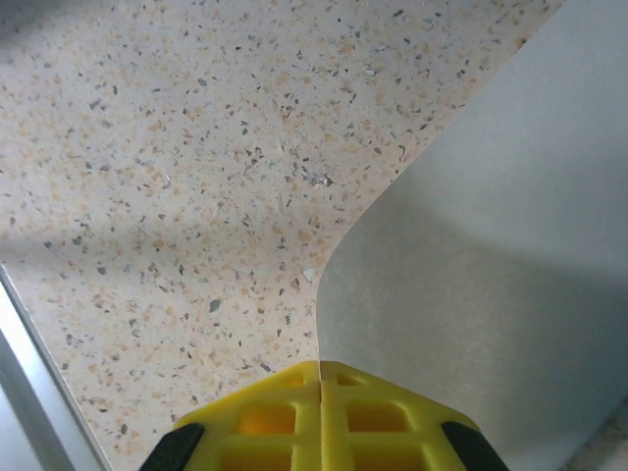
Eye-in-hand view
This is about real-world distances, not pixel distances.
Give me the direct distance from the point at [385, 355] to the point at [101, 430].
10.5 centimeters

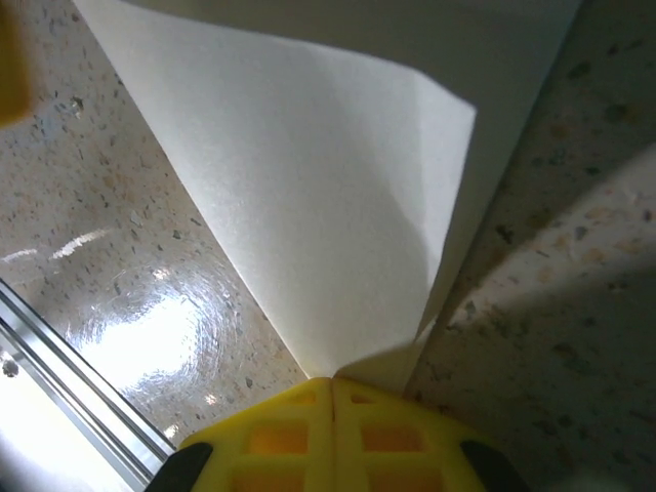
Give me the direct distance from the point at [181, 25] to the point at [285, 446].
8.4 centimeters

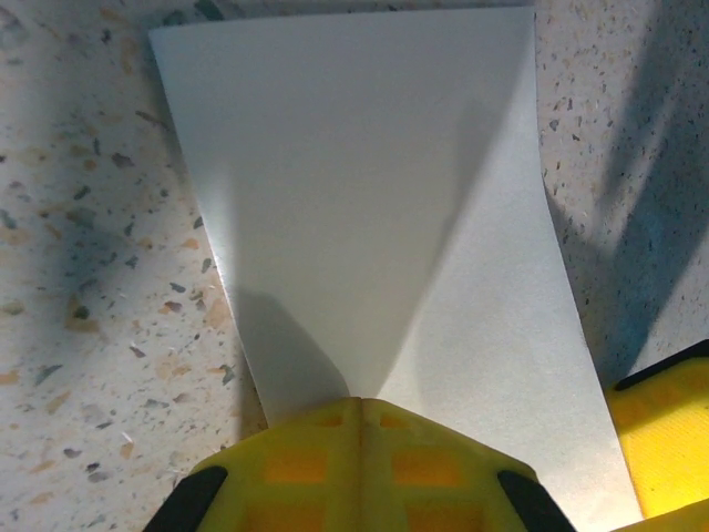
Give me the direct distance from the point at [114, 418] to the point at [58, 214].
3.3 centimeters

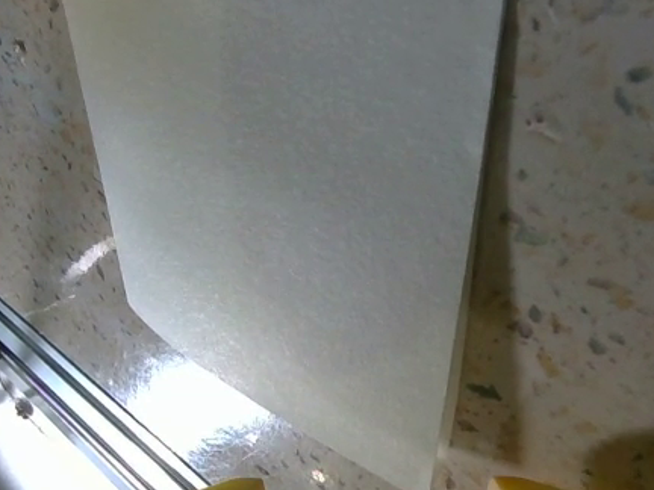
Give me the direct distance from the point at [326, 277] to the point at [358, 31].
4.2 centimeters

